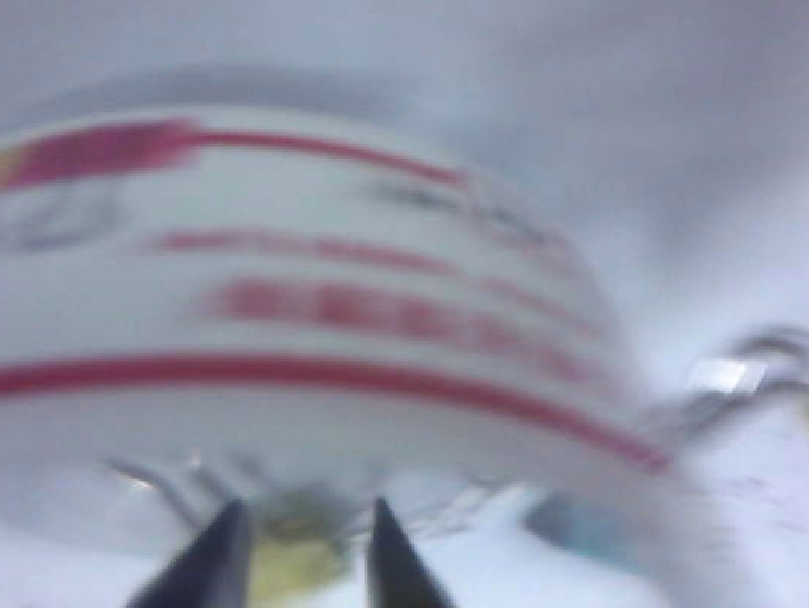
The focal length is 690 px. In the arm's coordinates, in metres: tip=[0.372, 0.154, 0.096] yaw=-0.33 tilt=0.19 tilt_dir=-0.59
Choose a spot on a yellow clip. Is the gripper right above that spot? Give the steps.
Yellow clip: pixel (282, 563)
Where the gripper would land: (310, 460)
Offset right in the picture ~ -0.006 m
Offset up in the picture ~ -0.029 m
Picture right, in the arm's axes = (cos(yaw), sin(yaw)) = (cos(-0.33), sin(-0.33)) = (0.946, -0.324)
Picture up, in the arm's axes = (-sin(yaw), cos(yaw)) = (0.324, 0.946)
Move = offset right * picture right + offset up * picture up = -0.006 * (0.946, -0.324) + (-0.029) * (0.324, 0.946) = (-0.015, -0.025) m
Target = tip + move = (0.372, 0.154) + (-0.015, -0.025) = (0.357, 0.129) m
Length of the move = sqrt((-0.015)**2 + (-0.025)**2) = 0.029 m
Lined up (within 0.02 m)? 0.029 >= 0.02, so no
